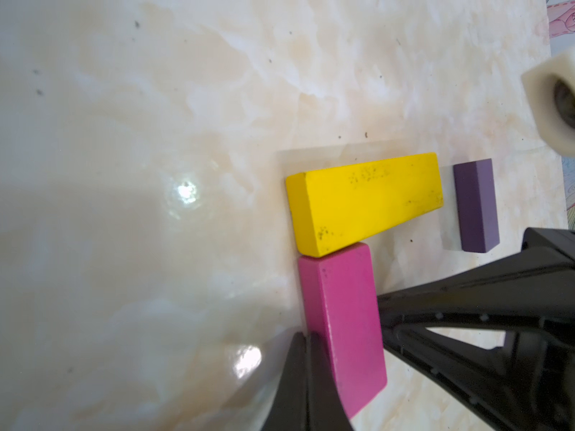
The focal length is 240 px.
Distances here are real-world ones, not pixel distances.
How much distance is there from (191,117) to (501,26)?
0.32m

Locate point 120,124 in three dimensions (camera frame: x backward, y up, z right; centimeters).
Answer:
(-7.1, 2.4, -4.6)

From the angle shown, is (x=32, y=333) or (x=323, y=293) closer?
(x=32, y=333)

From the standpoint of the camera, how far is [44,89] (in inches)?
2.52

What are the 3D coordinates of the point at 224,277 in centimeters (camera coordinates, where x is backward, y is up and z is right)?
(-8.5, -2.0, -2.1)

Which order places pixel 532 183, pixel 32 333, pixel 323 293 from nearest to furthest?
pixel 32 333 < pixel 323 293 < pixel 532 183

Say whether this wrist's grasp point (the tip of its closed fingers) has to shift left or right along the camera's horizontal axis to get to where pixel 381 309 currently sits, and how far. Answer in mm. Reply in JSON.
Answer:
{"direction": "right", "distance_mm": 34}

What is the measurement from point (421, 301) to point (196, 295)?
87 millimetres

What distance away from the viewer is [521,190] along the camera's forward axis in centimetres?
23.6

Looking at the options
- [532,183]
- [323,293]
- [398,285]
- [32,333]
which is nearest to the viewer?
[32,333]

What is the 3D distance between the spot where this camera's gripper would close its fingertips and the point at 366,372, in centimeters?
2.6

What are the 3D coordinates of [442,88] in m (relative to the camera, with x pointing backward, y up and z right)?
(-0.158, 0.083, 0.108)

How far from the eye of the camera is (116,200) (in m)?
0.07

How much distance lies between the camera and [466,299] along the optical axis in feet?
0.29

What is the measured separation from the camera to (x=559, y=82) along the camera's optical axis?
0.06 m

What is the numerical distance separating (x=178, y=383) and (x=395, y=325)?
83mm

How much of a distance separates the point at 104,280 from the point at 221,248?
31 mm

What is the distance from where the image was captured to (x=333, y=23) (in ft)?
0.36

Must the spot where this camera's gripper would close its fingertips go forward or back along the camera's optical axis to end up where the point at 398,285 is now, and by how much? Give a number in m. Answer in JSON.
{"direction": "forward", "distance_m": 0.033}

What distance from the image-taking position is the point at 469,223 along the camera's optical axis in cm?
16.2

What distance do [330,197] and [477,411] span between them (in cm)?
10.4

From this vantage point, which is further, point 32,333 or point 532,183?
point 532,183

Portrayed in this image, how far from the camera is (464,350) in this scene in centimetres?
10.5

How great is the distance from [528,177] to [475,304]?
265mm

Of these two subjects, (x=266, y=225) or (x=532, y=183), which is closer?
(x=266, y=225)

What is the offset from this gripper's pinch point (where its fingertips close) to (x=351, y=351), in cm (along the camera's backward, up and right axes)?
(0.5, 0.0, 1.6)

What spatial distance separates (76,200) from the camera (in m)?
0.07
